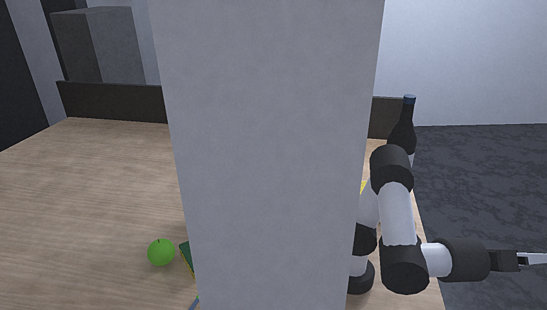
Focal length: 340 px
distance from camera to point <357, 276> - 27.0 inches.
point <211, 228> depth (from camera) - 14.9 inches.
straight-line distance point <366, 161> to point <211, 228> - 35.0 inches.
